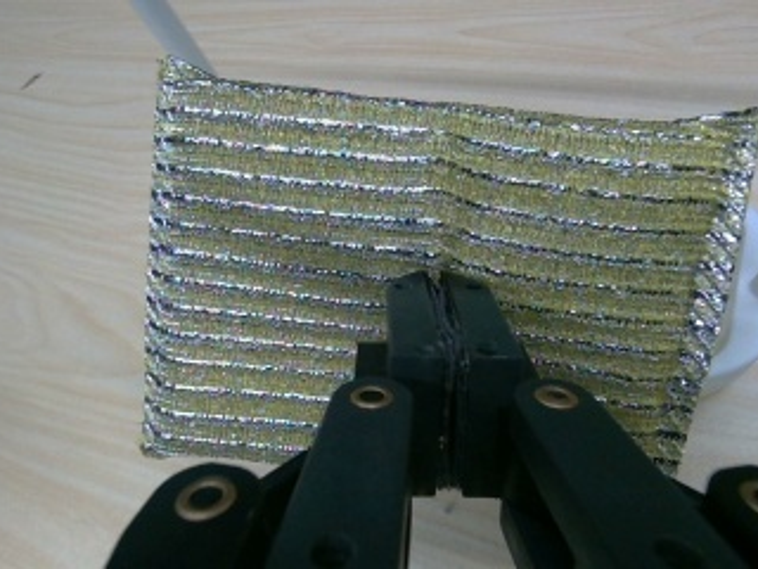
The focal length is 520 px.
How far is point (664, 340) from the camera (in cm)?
10.2
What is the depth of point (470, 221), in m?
0.104
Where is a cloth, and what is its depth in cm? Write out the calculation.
Pixel: (361, 214)
Edge pixels: (147, 255), (726, 305)
Size in the image = √((726 − 147)² + (305 − 255)²) = 581 px
Actual size ≈ 11.9 cm
Distance from the camera = focal length × actual size ÷ size in the image = 520 × 11.9 ÷ 581 = 10.7 cm
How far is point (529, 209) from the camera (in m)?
0.100
